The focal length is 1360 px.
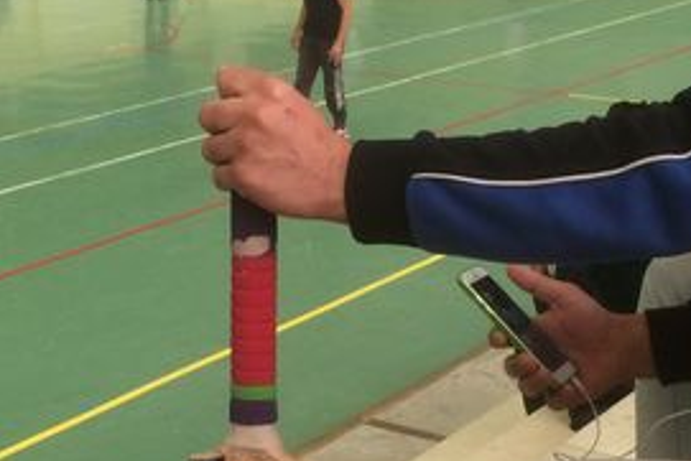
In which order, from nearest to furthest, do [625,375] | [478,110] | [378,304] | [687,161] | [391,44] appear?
[687,161] → [625,375] → [378,304] → [478,110] → [391,44]

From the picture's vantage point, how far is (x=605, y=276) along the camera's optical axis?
364cm

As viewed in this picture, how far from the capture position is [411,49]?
14.7 metres

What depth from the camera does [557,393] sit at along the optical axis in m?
2.52

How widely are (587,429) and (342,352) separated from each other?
7.92 ft

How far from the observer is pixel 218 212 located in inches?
351

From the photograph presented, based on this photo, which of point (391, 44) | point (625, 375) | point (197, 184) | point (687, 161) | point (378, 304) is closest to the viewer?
point (687, 161)

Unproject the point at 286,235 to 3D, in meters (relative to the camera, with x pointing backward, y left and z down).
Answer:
(-8.41, 0.36, 0.03)

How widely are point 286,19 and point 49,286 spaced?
9.80 m

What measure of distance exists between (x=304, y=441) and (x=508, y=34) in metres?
10.5

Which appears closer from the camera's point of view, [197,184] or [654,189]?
[654,189]

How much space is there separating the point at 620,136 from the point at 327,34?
31.6 ft

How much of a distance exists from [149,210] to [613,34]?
801cm

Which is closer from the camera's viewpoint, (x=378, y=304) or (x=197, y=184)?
(x=378, y=304)

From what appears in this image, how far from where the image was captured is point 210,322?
23.0ft

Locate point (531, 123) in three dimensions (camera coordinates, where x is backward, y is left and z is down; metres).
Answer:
(-11.25, -1.53, -0.88)

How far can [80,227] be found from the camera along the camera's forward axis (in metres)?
8.60

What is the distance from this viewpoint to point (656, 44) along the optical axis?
14.7 m

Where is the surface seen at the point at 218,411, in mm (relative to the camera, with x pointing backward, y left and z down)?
(-5961, 557, 789)

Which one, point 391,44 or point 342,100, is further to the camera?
point 391,44

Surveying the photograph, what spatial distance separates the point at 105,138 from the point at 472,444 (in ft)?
21.8

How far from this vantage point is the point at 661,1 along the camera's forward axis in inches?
700

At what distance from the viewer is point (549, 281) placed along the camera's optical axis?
2.54 m
